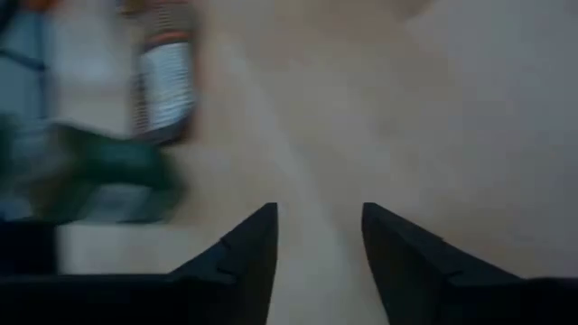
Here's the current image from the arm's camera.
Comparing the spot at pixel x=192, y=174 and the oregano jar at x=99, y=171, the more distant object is the spot at pixel x=192, y=174.
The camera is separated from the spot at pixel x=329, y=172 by 153 mm.
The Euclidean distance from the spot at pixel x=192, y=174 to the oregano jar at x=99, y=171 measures 61 mm.
